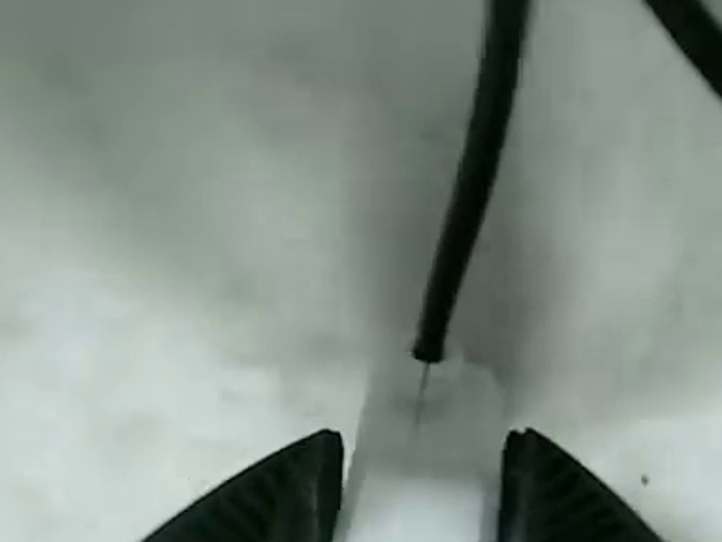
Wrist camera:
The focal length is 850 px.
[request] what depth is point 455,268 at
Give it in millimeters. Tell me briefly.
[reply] Looking through the camera, point 455,268 is about 139mm away.
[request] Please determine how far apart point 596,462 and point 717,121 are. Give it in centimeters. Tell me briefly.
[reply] The Euclidean distance from point 596,462 to point 717,121 measures 6.5cm.
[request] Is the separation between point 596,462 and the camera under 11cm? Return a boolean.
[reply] false
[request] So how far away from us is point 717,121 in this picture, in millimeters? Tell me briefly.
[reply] From where the picture was taken, point 717,121 is about 128mm away.
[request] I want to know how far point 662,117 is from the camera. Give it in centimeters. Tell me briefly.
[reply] Seen from the camera, point 662,117 lies at a depth of 12.8cm.
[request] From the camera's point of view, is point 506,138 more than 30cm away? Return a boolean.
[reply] false
